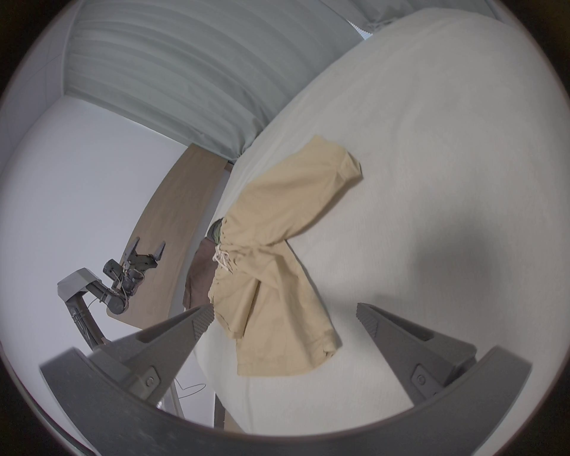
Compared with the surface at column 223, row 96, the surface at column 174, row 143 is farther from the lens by 29 centimeters.
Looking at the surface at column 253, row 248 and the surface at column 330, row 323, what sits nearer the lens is the surface at column 330, row 323.
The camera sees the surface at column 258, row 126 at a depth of 106 centimeters.
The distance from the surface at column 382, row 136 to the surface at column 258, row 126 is 117 centimeters.
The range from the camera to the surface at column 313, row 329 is 15 centimeters.
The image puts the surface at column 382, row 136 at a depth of 17 centimeters.
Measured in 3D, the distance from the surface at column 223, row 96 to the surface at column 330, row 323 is 136 centimeters.
